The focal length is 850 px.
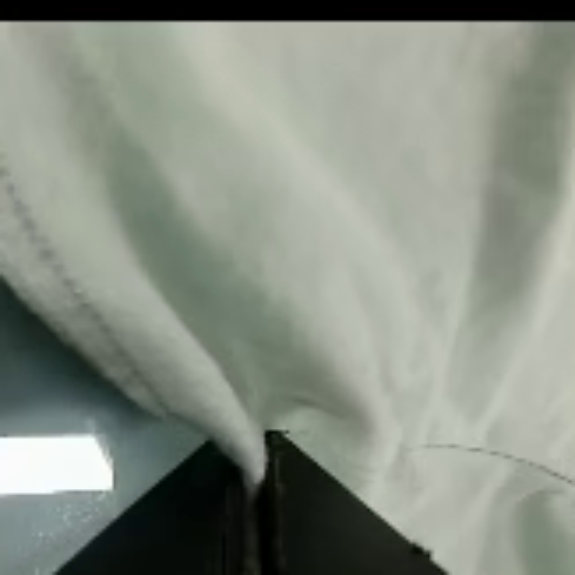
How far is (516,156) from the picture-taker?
8.12 inches

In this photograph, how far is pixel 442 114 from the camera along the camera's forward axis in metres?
0.189

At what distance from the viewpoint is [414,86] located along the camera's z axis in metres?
0.181

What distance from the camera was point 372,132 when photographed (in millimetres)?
180

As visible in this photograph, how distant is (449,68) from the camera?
0.604 ft

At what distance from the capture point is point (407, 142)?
0.613 ft

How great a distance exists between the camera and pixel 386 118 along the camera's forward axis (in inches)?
7.09

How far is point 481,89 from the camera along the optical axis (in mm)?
193

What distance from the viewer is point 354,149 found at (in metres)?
0.178
